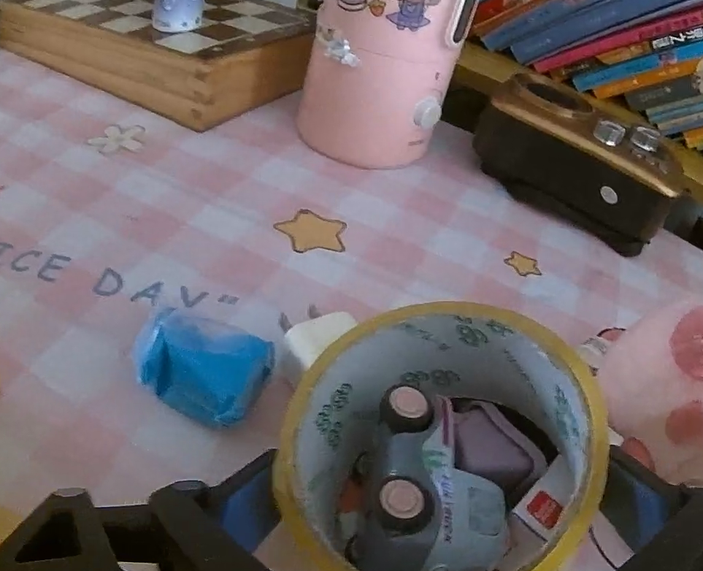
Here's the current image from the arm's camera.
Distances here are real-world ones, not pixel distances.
(1) what is distance between the spot at [446, 445] and the spot at [243, 106]
Reply in plain English.
Solution: About 0.27 m.
(2) what is distance between the spot at [358, 537] and the spot at [86, 426]
Reply in plain English.
Solution: About 0.10 m.
(3) what is distance between the spot at [515, 110] and the spot at [166, 345]
Reply in plain English.
Solution: About 0.24 m.
(4) So how far away from us is the spot at [358, 537] in this picture? Reply in plain English.
Solution: Approximately 0.12 m.
(5) camera distance: the spot at [515, 110] less than the spot at [86, 426]?
Solution: nope
